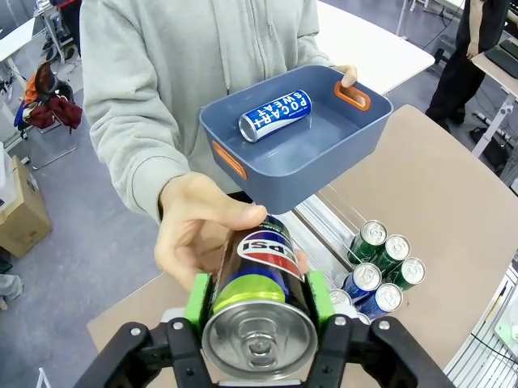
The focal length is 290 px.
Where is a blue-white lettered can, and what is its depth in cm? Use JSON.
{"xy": [275, 114], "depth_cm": 48.1}
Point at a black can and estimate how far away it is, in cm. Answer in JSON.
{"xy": [262, 326], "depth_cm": 10.6}
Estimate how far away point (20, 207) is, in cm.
135.7
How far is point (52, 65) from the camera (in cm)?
299.7
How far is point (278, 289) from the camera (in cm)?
11.3
